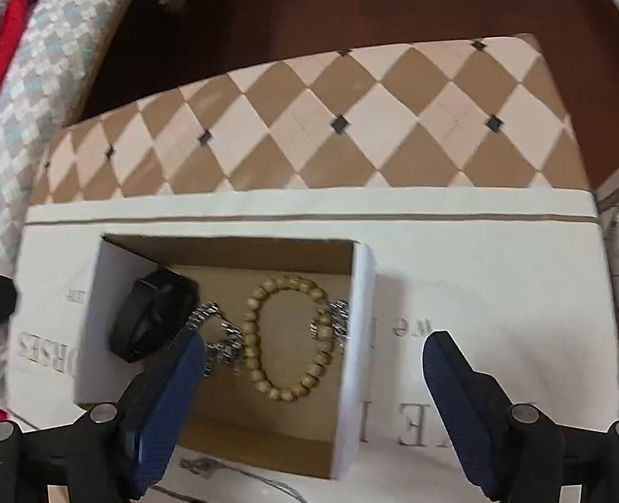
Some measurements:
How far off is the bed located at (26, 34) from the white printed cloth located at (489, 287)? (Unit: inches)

31.6 inches

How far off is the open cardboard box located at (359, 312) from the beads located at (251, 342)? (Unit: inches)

4.1 inches

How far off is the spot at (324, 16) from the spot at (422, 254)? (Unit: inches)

36.2 inches

